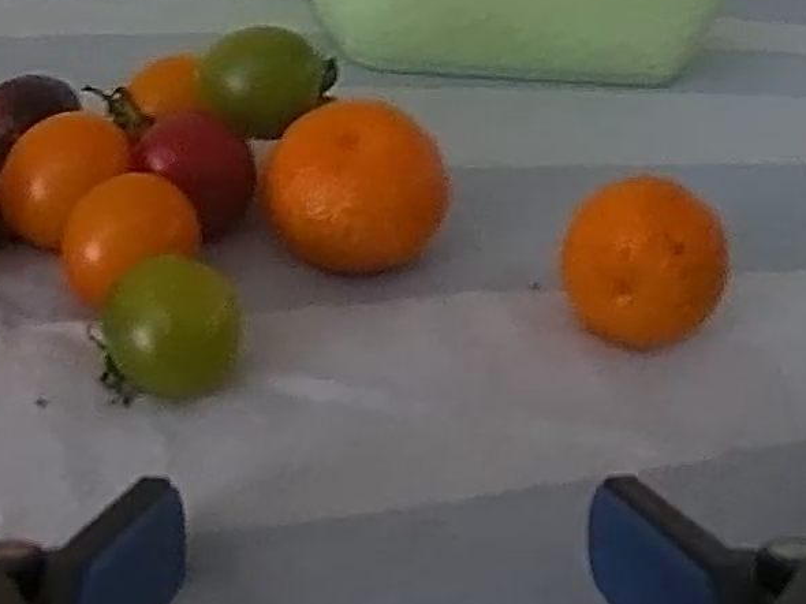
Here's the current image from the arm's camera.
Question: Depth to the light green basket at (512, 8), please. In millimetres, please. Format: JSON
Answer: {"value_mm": 341}

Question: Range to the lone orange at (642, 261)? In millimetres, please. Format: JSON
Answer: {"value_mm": 211}

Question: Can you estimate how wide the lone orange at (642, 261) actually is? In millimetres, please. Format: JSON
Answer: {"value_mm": 38}

